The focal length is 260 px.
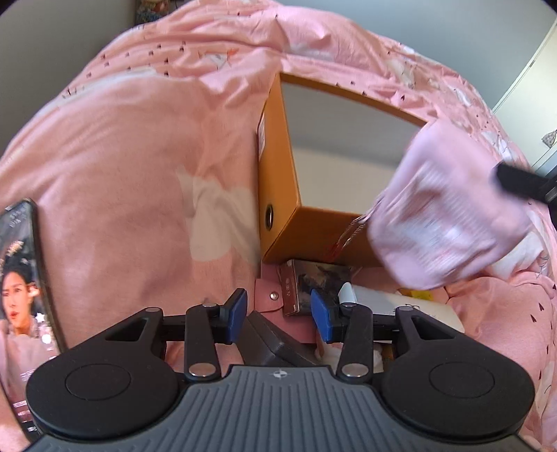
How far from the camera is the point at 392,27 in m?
1.36

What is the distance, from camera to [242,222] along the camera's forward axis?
287mm

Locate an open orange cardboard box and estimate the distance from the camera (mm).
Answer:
[279,167], 241 mm

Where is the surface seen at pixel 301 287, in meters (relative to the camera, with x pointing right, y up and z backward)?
(0.022, -0.054, -0.256)

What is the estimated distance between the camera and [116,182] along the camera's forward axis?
0.15m

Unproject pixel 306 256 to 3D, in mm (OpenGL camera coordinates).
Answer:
(28, -24, -270)

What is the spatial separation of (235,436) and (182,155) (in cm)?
25.0

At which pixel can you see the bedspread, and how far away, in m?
[139,156], 0.180 m

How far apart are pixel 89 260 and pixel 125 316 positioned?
39mm

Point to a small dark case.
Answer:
(313, 282)

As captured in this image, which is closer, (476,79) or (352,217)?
(352,217)

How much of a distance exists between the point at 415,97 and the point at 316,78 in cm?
27.7

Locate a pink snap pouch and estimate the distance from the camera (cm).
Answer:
[270, 296], 26.0 cm

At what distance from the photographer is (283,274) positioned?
10.72 inches

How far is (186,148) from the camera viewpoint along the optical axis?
0.25m

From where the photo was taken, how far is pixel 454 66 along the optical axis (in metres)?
1.47

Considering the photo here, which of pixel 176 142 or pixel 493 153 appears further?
pixel 493 153

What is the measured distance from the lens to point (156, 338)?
0.244 ft

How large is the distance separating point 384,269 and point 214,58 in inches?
19.52

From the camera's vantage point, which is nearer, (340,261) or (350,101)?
(340,261)

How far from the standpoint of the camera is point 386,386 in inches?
2.02

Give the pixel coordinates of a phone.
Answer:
[21,278]
